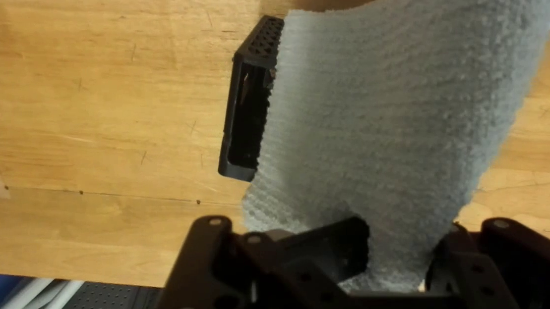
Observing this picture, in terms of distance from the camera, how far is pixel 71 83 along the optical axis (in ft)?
1.187

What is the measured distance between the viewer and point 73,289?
3.202ft

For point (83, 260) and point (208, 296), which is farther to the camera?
point (83, 260)

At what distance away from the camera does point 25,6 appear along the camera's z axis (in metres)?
0.330

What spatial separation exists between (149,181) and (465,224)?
0.357 metres

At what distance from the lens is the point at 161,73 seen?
0.346 m

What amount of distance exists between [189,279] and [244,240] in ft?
0.079

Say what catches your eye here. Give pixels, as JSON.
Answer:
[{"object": "container", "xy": [267, 37]}]

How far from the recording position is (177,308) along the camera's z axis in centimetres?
8.4

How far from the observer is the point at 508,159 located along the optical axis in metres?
0.354

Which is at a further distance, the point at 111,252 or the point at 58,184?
the point at 111,252

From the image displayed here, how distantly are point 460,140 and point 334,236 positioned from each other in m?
0.050

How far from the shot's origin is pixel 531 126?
335mm

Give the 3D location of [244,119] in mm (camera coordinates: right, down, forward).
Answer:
(-18, -21, 218)

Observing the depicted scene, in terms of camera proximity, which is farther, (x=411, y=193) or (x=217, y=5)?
(x=217, y=5)

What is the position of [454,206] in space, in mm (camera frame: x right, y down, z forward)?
(59, 17, 116)

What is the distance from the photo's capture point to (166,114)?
0.368 metres

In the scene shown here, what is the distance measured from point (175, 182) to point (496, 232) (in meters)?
0.343
